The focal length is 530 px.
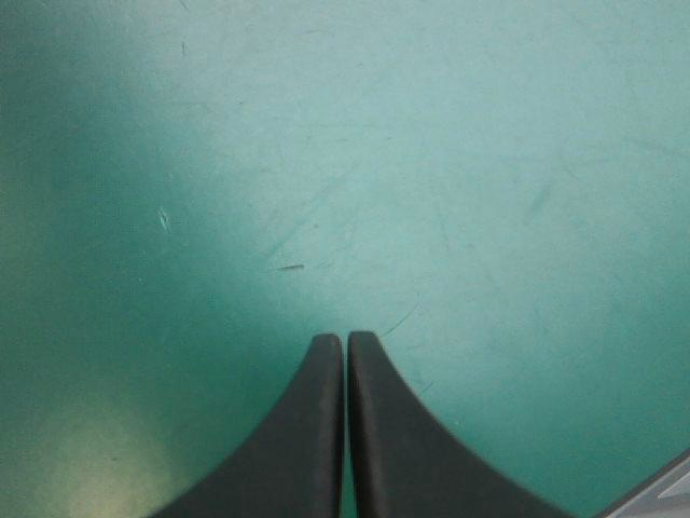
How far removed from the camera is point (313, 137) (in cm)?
21.5

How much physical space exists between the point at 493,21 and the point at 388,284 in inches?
4.78

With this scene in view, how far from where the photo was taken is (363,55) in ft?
0.731

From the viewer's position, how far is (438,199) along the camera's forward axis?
21.1cm

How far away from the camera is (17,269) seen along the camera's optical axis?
20.1 centimetres

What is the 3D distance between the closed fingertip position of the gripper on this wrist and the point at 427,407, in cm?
8.7

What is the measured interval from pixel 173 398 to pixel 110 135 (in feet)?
0.343

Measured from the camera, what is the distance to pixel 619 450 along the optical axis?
19.4 centimetres

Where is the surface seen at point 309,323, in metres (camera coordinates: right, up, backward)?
(-0.012, -0.034, -0.200)

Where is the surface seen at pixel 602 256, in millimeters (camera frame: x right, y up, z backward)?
(101, -9, -208)

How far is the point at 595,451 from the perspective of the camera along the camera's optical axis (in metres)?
0.194

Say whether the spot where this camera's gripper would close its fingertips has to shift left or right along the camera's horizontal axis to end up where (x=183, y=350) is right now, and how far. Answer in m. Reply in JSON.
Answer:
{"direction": "left", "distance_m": 0.059}

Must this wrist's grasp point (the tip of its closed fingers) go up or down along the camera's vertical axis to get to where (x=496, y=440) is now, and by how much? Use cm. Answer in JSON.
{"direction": "down", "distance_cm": 4.3}

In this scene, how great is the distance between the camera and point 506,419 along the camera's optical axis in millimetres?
195

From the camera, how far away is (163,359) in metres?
0.196

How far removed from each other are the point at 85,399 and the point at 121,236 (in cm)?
6.0

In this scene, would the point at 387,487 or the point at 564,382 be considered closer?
the point at 387,487

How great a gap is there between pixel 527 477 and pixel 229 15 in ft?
0.700

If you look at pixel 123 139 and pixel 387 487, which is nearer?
pixel 387 487

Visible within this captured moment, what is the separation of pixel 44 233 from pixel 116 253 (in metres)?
0.028

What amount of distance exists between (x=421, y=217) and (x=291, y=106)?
69 mm

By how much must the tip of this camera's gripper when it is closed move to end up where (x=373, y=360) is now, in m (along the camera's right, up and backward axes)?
(0.005, 0.007, 0.019)

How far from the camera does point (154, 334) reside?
0.197m

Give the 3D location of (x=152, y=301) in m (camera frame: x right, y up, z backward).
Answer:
(-0.070, -0.026, -0.200)
